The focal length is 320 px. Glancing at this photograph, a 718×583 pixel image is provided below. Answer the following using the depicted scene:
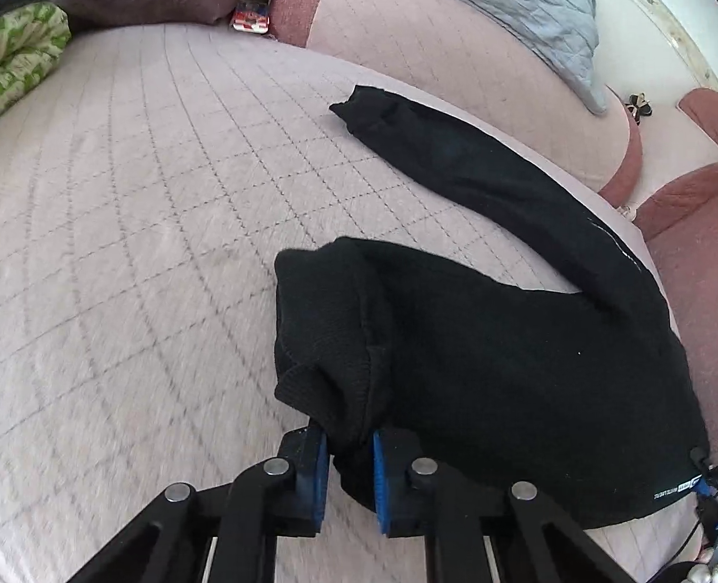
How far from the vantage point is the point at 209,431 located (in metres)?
0.123

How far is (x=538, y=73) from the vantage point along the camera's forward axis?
0.390 metres

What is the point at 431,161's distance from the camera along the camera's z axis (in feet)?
0.964

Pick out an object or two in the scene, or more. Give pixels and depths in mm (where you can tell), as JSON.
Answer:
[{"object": "grey quilted blanket", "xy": [525, 2]}, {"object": "pale quilted bed", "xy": [115, 239], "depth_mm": 148}, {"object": "pink bolster", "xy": [457, 60], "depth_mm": 404}]

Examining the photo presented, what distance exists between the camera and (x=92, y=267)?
13.4 centimetres

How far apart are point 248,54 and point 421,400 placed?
44.6cm

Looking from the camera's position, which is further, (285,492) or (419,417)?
(419,417)

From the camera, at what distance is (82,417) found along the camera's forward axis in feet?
0.321

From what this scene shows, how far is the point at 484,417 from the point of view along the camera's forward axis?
0.549 feet

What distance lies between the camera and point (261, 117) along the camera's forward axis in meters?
0.252

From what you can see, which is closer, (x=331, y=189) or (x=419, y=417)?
(x=419, y=417)

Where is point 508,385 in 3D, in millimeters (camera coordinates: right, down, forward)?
(95, 58, 183)

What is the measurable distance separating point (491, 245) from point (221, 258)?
22.4cm

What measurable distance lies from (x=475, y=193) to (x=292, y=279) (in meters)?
0.222

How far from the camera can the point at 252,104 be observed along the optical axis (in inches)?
10.19

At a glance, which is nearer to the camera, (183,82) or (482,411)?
(482,411)

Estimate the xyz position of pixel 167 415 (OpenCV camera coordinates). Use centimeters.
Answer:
(-8.5, 5.4, 11.8)

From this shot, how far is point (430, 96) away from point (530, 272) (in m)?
0.340
